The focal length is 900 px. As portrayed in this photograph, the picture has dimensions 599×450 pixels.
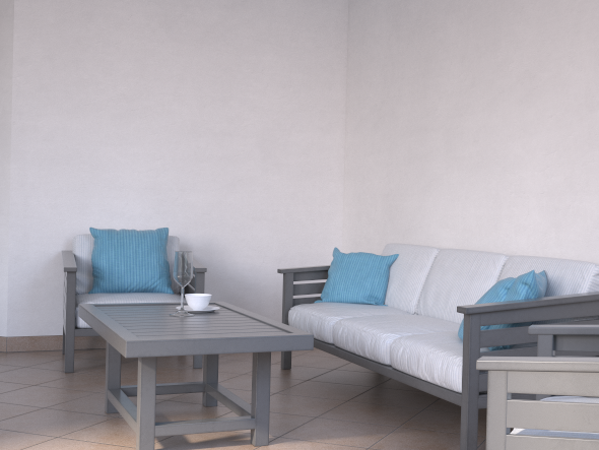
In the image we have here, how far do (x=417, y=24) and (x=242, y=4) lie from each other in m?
1.39

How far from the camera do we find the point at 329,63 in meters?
6.56

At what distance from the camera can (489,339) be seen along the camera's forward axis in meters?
3.45

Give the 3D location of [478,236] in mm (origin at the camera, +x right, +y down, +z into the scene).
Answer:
(981, 61, 4875)

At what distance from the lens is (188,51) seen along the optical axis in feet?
20.3

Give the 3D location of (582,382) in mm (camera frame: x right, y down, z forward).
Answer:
(666, 371, 2084)

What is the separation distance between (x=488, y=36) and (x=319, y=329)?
6.01 ft

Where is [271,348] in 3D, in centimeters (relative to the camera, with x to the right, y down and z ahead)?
(-10, 47, 340)

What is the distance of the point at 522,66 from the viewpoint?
4513mm

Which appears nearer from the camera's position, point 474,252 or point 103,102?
point 474,252

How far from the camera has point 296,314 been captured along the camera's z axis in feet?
17.0

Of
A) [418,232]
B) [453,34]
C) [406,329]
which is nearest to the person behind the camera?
[406,329]

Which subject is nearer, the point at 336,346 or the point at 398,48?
the point at 336,346

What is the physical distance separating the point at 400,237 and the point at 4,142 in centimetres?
258

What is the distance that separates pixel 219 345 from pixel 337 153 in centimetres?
345

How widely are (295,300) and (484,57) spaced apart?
1.80m

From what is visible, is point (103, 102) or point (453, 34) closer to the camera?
point (453, 34)

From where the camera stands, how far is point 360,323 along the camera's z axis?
14.6 ft

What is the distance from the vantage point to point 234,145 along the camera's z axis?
6323 millimetres

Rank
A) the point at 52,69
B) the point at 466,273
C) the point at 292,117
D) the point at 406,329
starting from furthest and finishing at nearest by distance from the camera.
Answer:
the point at 292,117 > the point at 52,69 > the point at 466,273 > the point at 406,329

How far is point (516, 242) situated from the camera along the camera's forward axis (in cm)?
454

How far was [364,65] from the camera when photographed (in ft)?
20.7

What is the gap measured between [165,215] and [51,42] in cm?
133
